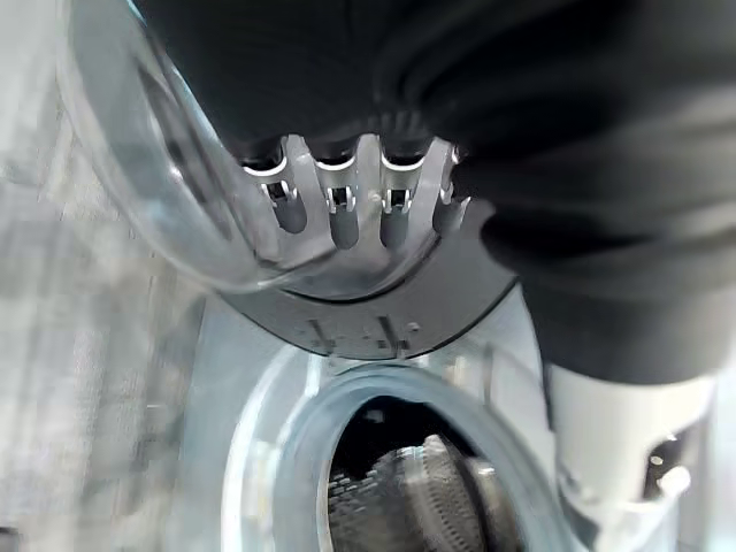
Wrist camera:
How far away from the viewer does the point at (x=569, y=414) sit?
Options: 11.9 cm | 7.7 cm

7.7 cm

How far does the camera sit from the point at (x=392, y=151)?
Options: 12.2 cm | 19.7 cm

12.2 cm

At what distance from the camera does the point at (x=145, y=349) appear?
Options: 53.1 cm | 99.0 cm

53.1 cm

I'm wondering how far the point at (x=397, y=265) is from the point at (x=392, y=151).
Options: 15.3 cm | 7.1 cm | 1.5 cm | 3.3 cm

15.3 cm

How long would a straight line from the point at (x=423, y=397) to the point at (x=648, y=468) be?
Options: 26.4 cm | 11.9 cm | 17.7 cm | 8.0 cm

26.4 cm

